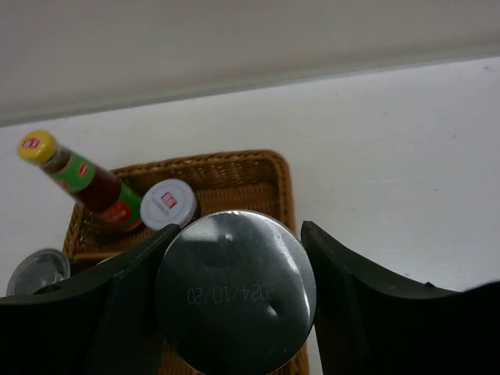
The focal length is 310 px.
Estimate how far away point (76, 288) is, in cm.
7.3
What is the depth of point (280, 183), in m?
0.365
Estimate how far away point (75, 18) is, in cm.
45.7
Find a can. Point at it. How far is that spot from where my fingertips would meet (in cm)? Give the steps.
Where the fingertips would meet: at (241, 230), depth: about 14.9 cm
Can: at (234, 293), depth: about 9.5 cm
Forward = object depth - fingertip depth = 9.5 - 14.9 = -5.4 cm
Right of the fingertips: about 0.0 cm
Down from the fingertips: about 1.3 cm
Distance = sqrt(forward^2 + right^2 + down^2) = sqrt((-5.4)^2 + 0.0^2 + 1.3^2) = 5.6 cm
